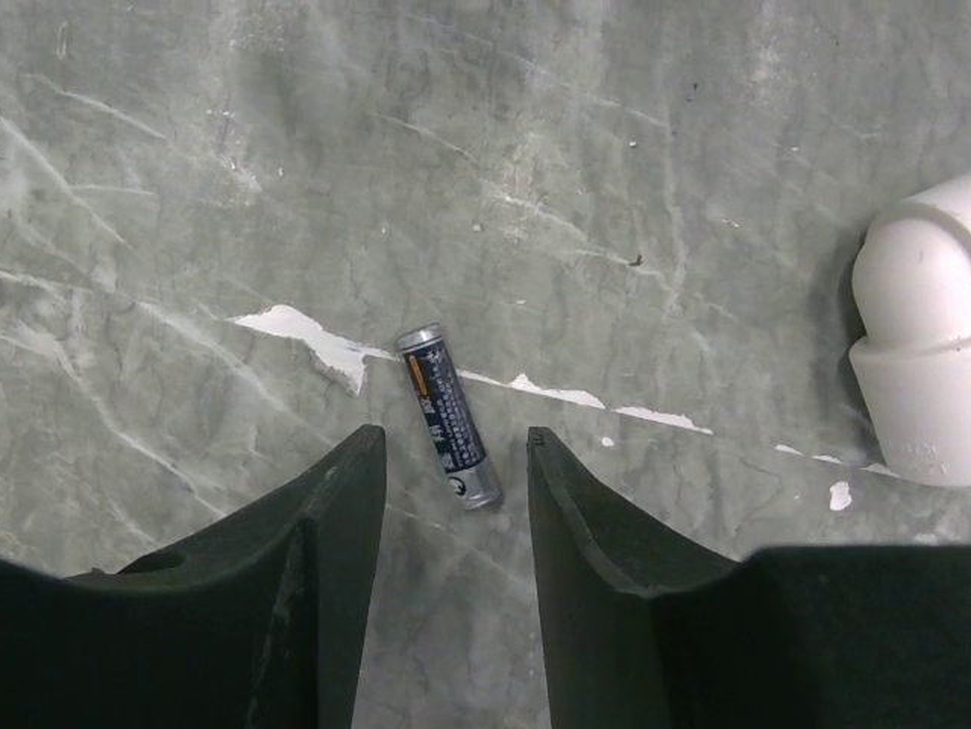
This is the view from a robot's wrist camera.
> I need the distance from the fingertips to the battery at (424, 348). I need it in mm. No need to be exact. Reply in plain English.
Distance from the fingertips to the battery at (424, 348): 23mm.
